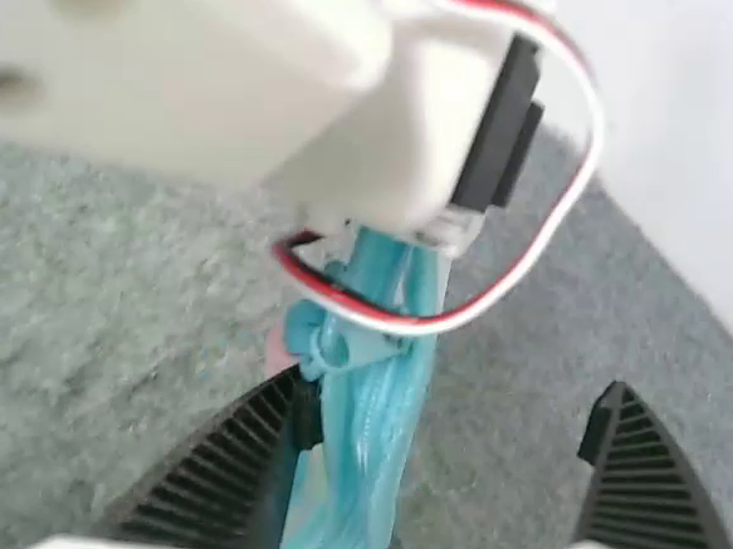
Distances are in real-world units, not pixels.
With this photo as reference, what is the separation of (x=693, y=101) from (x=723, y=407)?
223mm

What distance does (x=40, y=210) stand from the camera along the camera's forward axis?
33.1cm

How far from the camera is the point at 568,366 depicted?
0.389 metres

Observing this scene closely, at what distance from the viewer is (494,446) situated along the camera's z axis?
0.347 m

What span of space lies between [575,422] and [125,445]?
10.72 inches

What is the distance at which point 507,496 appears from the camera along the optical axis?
0.335 m

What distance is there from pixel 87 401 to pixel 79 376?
0.014 m

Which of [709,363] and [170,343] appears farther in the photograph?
[709,363]

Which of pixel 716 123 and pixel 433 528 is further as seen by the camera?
pixel 716 123

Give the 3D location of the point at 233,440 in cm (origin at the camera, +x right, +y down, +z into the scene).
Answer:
(-2.4, 2.9, 10.1)

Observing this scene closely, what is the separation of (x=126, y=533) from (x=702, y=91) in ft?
1.440

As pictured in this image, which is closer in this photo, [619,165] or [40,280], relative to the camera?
[40,280]

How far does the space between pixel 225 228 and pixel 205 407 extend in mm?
113

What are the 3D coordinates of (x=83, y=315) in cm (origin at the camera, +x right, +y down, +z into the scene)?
(-15.4, 2.3, 31.3)

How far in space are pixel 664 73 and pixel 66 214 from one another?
1.329 feet

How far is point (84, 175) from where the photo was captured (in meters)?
0.348

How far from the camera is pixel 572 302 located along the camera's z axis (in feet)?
1.361

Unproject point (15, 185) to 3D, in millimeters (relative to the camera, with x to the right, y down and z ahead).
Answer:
(-202, -52, 333)

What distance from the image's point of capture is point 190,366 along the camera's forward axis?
316mm

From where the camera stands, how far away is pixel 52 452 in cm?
28.2

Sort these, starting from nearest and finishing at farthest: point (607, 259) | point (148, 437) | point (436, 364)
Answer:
point (148, 437)
point (436, 364)
point (607, 259)

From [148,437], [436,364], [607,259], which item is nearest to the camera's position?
[148,437]

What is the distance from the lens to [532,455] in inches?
13.86
